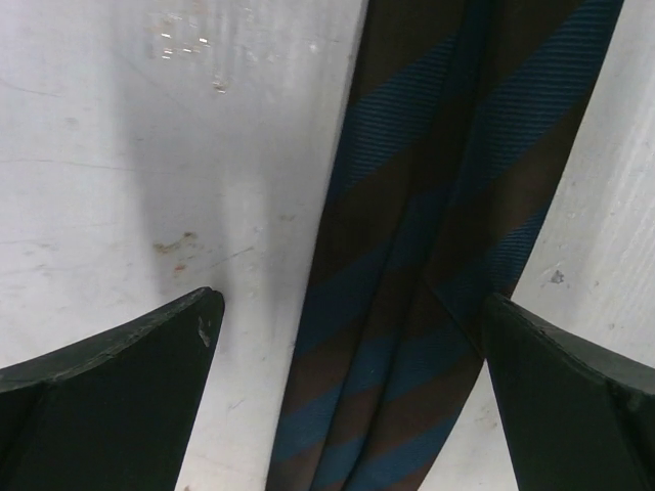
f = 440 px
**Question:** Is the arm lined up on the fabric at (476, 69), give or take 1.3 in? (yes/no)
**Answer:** No.

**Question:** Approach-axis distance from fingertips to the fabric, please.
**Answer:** 1.4 in.

